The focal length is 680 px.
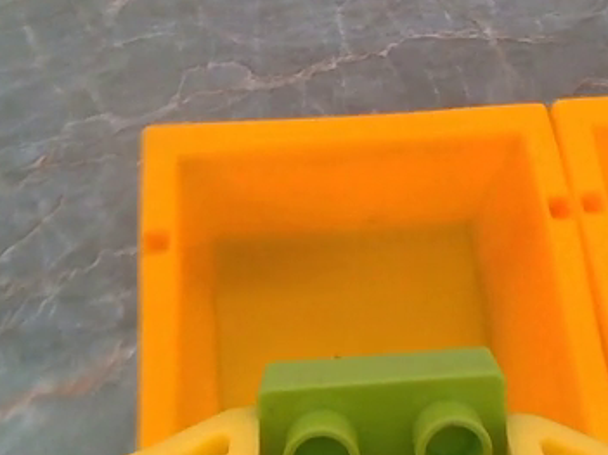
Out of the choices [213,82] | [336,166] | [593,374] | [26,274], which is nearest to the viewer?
[593,374]

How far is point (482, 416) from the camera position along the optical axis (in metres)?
0.082

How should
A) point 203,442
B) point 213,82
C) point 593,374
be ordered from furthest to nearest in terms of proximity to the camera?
point 213,82 → point 593,374 → point 203,442

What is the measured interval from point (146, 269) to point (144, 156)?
0.032m

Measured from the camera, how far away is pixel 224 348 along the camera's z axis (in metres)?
0.248

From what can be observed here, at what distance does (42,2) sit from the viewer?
1.003 feet

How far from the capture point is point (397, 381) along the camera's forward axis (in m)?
0.084

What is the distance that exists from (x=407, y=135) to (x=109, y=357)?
5.32 inches

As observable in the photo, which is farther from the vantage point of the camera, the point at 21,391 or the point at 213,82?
the point at 213,82

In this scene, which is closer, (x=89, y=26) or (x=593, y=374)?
(x=593, y=374)

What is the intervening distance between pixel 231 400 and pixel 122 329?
0.049m

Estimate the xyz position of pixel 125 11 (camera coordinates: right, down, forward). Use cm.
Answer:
(-7.8, -9.5, 30.4)

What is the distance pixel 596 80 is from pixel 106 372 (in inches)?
9.29

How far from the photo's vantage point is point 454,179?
0.726ft

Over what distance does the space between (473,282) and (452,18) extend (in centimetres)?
12.7

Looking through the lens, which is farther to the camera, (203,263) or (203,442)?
(203,263)

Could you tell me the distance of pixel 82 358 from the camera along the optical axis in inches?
9.95

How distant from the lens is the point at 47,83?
0.292m

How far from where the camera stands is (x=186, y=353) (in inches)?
7.29

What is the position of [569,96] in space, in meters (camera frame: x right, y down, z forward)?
(0.117, -0.058, 0.289)

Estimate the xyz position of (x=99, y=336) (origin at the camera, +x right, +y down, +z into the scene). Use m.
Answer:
(-0.073, 0.039, 0.255)

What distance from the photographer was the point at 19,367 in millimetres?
252

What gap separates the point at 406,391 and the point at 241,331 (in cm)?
17.2
